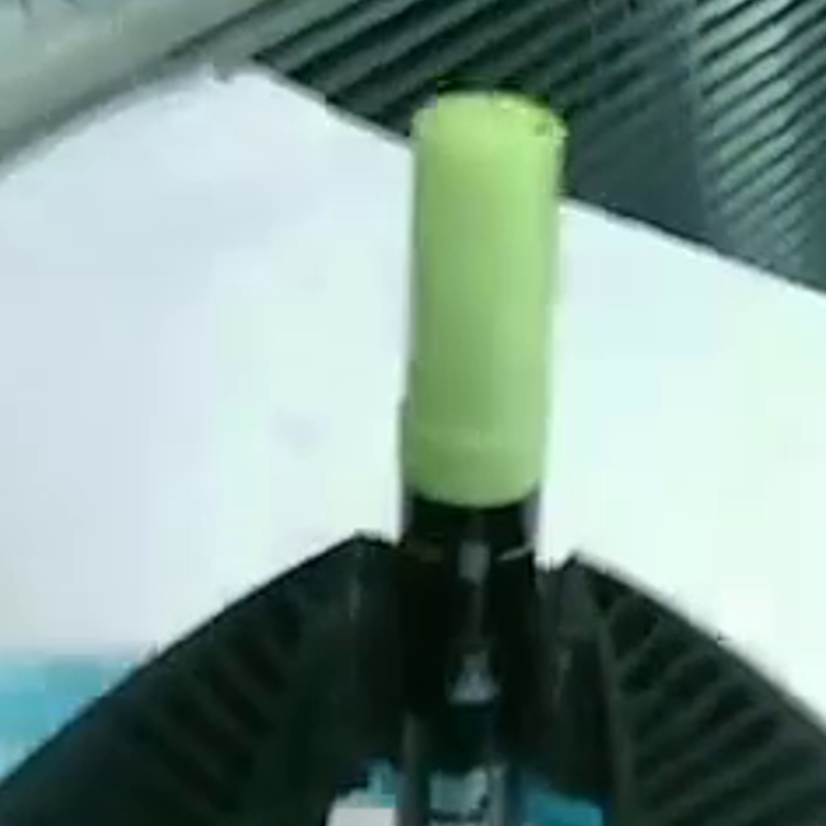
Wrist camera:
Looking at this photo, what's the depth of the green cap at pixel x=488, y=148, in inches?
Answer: approx. 4.8 inches
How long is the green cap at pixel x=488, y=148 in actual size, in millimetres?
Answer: approx. 33 millimetres
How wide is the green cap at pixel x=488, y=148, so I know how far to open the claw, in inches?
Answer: approx. 0.4 inches
